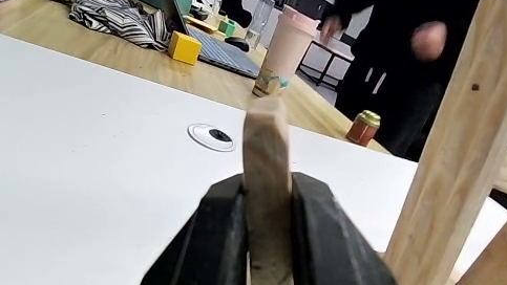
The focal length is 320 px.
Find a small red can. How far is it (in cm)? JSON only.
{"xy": [364, 127], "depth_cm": 65.6}
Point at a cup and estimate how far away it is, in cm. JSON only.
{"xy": [295, 31], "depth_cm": 64.4}
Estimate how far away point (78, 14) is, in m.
0.591
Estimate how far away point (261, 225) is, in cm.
8.1
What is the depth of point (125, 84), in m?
0.398
